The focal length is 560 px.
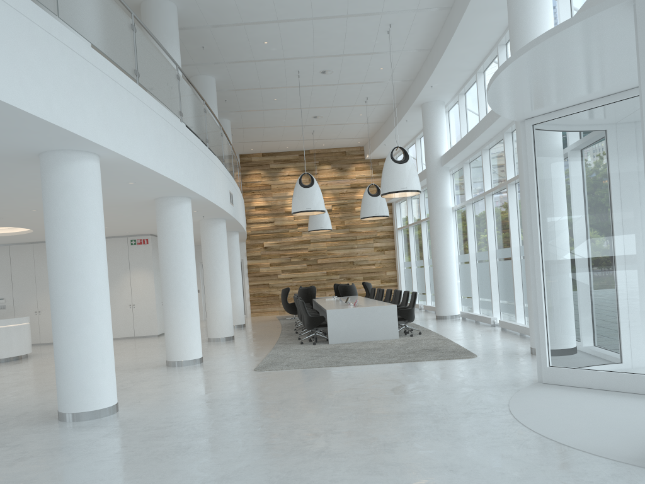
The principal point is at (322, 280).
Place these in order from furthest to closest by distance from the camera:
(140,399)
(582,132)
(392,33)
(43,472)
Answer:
1. (392,33)
2. (140,399)
3. (582,132)
4. (43,472)

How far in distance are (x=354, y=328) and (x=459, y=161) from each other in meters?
6.10

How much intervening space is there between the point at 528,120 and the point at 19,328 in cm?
1205

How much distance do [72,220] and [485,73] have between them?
10536 mm

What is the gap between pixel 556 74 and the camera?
5050 millimetres

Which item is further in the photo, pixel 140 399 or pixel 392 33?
pixel 392 33

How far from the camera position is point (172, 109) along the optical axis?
29.6ft

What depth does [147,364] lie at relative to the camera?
10768 mm

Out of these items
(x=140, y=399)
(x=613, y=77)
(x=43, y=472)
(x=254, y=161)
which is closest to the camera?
(x=43, y=472)

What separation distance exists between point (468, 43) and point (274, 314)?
45.5 feet

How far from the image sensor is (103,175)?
7.92 meters

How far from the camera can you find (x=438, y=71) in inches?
527

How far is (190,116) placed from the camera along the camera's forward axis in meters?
10.1

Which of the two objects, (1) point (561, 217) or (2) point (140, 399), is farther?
(2) point (140, 399)

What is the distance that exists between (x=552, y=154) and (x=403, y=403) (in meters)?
3.29

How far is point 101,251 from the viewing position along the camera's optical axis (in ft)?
21.7

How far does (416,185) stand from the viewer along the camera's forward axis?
463 inches

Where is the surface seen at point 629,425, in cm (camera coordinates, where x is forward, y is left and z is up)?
(474, -260, -123)

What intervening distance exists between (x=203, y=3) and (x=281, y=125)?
8.72 metres

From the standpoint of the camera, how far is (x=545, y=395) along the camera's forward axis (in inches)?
237

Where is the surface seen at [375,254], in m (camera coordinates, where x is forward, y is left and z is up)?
(23.15, -2.21, 1.09)

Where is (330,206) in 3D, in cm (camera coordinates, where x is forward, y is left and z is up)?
(2304, -32, 306)

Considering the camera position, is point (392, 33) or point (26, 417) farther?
point (392, 33)
